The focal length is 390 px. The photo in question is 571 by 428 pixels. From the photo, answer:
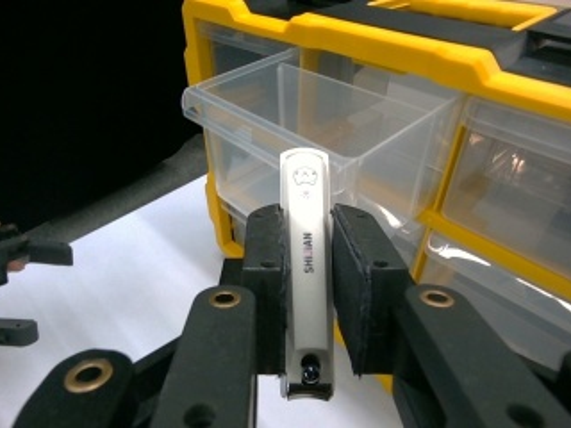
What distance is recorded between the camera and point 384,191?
0.196 metres

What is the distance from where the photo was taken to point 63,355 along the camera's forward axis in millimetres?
411

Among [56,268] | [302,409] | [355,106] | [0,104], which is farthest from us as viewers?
[0,104]

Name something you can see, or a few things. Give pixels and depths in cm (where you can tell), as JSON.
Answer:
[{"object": "open drawer", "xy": [254, 98], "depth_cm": 26.3}, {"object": "clipper", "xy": [304, 179]}]

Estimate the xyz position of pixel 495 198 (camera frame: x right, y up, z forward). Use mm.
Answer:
(119, 9, 222)

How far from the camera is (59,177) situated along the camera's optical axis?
1.398 metres

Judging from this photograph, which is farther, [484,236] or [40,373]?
[40,373]

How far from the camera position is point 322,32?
24.9 cm

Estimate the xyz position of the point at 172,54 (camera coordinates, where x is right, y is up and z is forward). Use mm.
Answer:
(-438, 618, 1482)

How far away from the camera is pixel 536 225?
0.695 ft

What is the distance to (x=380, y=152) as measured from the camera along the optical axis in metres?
0.172

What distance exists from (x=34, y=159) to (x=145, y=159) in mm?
426

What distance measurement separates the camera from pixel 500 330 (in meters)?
0.260

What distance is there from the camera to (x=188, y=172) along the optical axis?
1.784 meters

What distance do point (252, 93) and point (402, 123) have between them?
10.1 centimetres

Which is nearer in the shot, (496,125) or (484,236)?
(496,125)

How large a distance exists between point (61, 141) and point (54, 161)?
78 millimetres

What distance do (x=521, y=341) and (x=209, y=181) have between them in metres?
0.332
